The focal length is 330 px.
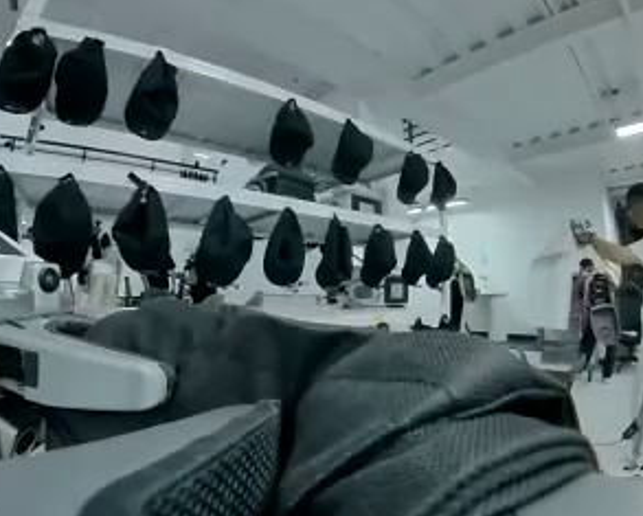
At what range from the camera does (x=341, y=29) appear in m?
2.063

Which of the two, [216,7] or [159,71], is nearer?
[159,71]

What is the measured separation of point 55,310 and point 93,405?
10.2cm

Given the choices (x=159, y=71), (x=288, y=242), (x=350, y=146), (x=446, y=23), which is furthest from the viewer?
(x=446, y=23)

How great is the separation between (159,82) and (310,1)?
155.2 centimetres

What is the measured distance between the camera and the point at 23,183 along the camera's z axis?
2.353ft

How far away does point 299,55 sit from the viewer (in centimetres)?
230.2

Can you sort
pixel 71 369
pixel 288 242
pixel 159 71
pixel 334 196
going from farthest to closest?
pixel 334 196, pixel 288 242, pixel 159 71, pixel 71 369

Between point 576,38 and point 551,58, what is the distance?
532mm

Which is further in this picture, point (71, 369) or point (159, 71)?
point (159, 71)

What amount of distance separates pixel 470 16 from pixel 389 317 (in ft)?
6.788

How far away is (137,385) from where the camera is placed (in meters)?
0.142

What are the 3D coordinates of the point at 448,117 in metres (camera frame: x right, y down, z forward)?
(1.289, -1.406, 3.061)

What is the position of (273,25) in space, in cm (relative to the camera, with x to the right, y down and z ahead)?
(-32.7, -160.7, 197.8)

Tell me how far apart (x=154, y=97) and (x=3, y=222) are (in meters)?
0.519

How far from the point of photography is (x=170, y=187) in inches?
35.06

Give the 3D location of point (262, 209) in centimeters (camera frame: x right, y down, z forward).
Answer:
(-20.3, -16.5, 111.1)

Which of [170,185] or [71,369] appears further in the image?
[170,185]

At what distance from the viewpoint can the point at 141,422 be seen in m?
0.146

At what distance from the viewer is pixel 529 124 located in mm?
3214

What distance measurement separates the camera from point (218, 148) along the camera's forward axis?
1.611 metres

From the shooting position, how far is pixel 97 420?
0.480 ft

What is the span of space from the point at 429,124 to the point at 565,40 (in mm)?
1430
